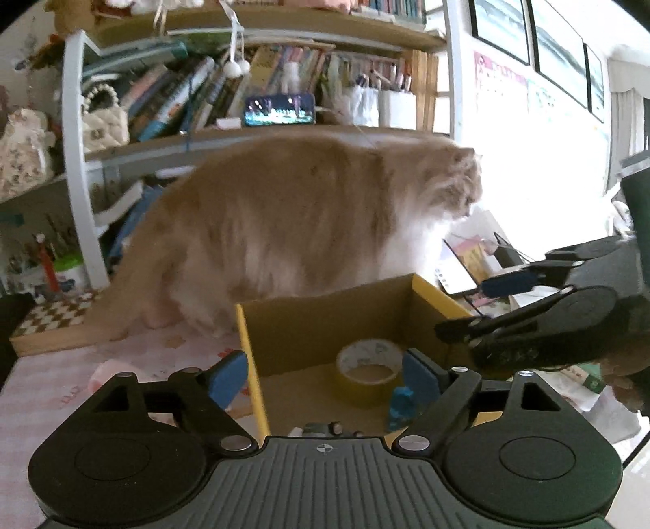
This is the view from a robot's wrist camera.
depth from camera for the open cardboard box near (x=325, y=322)
Use mm. Reply in plain English.
The depth is 372 mm.
Point (x=396, y=303) is how far from the camera? Use mm. Reply in plain English.
Roughly 401 mm.
Tell me the distance from the camera to point (x=171, y=72). Use mm. Reply in plain English.
Depth: 470 mm.
Which is closer: point (x=489, y=252), point (x=503, y=386)? Reply in plain English.
Point (x=503, y=386) is in front.
What is the true 3D distance from point (x=503, y=386) to the open cardboard box near (x=325, y=322)? Use mm. Reply in plain English.
Approximately 297 mm.
Give the depth of point (x=366, y=76) relative to the camera. Use mm. Reply in plain English.
566 mm.
Is point (x=421, y=433) less than 40 mm away from where the picture was taken?
no
Point (x=307, y=108) — depth? Use mm. Reply in plain English.
That's 586 mm.
